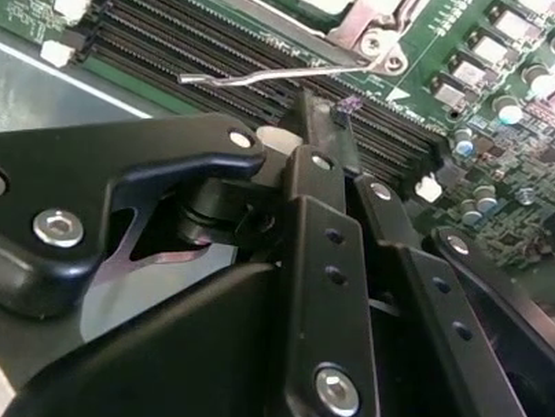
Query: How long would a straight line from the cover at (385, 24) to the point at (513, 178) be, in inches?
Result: 3.5 in
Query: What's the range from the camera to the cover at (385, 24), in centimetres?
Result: 17.5 cm
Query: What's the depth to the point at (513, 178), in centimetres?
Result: 22.1 cm
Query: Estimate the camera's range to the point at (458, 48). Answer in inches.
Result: 7.2 in
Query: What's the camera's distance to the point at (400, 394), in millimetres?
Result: 79 mm
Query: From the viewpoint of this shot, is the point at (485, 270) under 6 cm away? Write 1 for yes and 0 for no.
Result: 0
